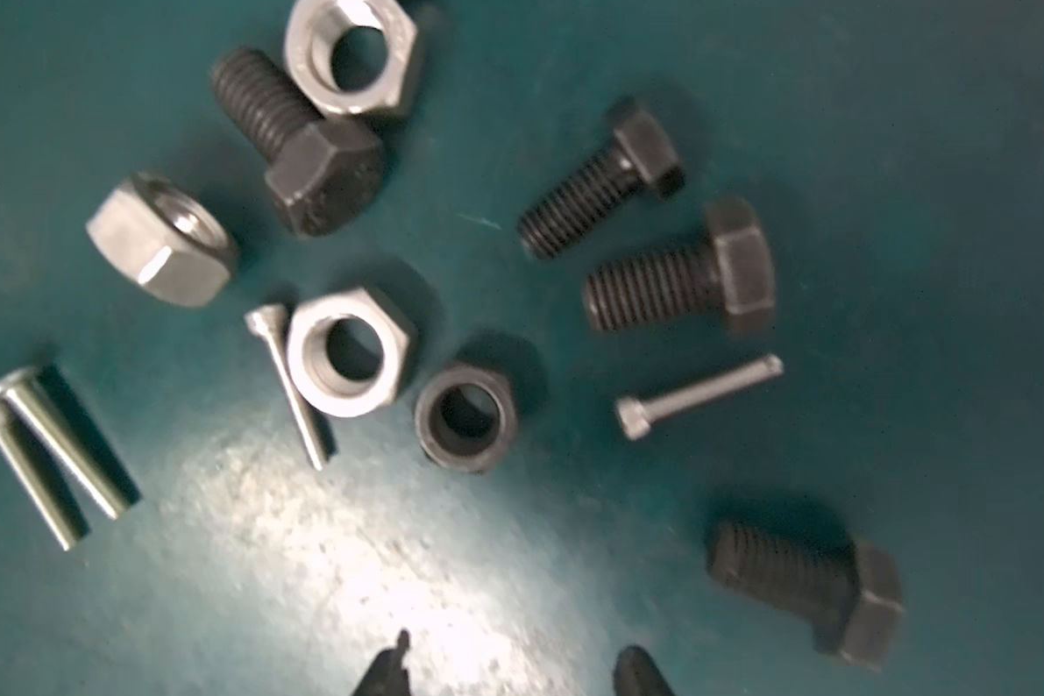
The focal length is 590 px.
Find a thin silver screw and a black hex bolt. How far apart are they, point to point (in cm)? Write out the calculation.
Thin silver screw: at (635, 414), depth: about 12.5 cm
Black hex bolt: at (635, 165), depth: about 10.9 cm
Gap across the image: about 4.5 cm
Depth gap = 12.5 - 10.9 = 1.6 cm
Straight-line distance = sqrt(gap across the image^2 + depth gap^2) = sqrt(4.5^2 + 1.6^2) = 4.8 cm
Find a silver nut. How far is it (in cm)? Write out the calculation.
Pixel: (344, 4)
Edges: (285, 40), (421, 46)
Size in the image = sqrt((421 - 285)^2 + (46 - 40)^2) = 136 px
True size: about 2.6 cm
Depth = focal length * true size / size in the image = 590 * 2.6 / 136 = 11.3 cm
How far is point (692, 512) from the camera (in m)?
0.132
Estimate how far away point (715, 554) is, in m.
0.123
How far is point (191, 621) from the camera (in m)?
0.143
